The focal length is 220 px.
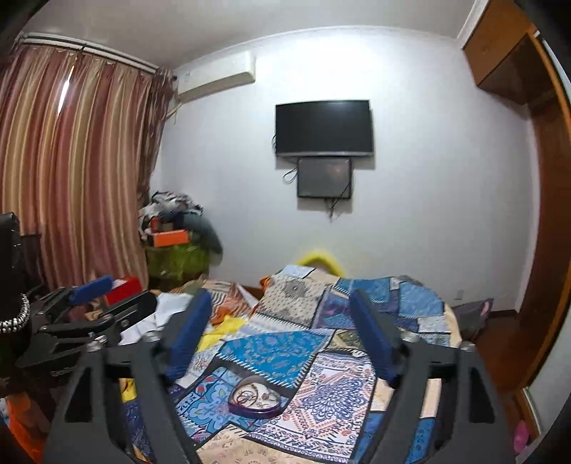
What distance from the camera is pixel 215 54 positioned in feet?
5.30

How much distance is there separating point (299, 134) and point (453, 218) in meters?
1.34

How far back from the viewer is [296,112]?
58.29 inches

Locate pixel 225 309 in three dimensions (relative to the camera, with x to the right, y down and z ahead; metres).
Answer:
(-0.279, 0.390, 1.108)

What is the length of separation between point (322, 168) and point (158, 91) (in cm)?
196.7

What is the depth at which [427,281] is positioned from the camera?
4.647 feet

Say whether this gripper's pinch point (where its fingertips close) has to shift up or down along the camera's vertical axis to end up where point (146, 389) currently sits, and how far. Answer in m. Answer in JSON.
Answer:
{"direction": "down", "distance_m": 0.018}

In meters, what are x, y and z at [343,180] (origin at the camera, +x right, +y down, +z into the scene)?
(0.454, -0.385, 1.453)

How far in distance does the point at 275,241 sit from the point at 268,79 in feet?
4.65

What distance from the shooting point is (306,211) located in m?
1.66

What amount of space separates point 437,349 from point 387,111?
5.716 ft

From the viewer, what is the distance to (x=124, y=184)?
1.57 meters

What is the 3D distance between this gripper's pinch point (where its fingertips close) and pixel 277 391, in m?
0.39

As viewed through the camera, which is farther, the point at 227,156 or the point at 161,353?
the point at 227,156

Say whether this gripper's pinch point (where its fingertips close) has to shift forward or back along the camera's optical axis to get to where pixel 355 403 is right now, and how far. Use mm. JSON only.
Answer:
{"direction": "forward", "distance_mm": 167}

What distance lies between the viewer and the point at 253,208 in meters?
1.80

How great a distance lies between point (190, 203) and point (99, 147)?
1019 millimetres

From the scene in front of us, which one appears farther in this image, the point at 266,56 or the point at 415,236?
the point at 266,56

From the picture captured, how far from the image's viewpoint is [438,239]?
4.386 feet

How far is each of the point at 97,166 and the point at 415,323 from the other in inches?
91.12

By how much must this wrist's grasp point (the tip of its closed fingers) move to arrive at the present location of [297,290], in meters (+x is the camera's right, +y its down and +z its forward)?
(0.075, 0.175, 0.710)

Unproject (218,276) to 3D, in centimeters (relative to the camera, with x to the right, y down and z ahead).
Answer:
(-57.1, 38.5, 204.1)

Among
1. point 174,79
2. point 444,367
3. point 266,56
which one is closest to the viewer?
point 444,367

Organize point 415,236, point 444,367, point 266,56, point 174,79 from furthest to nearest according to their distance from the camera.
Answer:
point 174,79
point 266,56
point 415,236
point 444,367

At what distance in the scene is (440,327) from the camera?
1.874ft

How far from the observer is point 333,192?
149.2 cm
